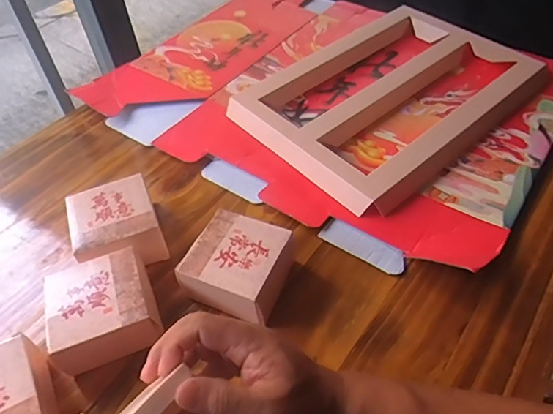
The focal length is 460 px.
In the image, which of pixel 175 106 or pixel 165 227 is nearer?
pixel 165 227

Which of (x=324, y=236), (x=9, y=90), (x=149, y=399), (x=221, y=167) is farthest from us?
(x=9, y=90)

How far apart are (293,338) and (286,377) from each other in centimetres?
14.3

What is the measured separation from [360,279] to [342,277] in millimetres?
19

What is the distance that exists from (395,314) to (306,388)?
0.173 metres

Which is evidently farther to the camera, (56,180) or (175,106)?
(175,106)

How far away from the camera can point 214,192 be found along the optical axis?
0.582 m

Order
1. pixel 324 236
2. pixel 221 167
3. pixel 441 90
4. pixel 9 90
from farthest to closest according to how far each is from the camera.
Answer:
pixel 9 90 > pixel 441 90 > pixel 221 167 > pixel 324 236

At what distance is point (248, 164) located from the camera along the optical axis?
0.598m

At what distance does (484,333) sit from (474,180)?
7.75 inches

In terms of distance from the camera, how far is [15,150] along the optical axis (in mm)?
670

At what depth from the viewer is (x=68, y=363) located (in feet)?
1.430

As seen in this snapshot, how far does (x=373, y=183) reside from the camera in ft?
1.763

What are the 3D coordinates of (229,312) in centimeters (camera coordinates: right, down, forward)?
(-4.6, 10.5, 46.8)

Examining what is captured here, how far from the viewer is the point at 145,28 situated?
2.606 metres

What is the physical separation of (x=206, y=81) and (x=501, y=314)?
0.528 m

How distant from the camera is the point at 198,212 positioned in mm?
562

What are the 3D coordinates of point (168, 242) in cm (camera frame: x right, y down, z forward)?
(-12.3, 4.0, 53.4)

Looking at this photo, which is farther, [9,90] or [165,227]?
[9,90]

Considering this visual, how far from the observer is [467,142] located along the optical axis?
23.29 inches

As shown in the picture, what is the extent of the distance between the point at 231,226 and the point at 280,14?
1.779ft

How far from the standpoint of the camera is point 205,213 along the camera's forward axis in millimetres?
562

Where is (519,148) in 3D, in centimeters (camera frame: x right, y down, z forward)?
(31.7, -7.7, 58.9)
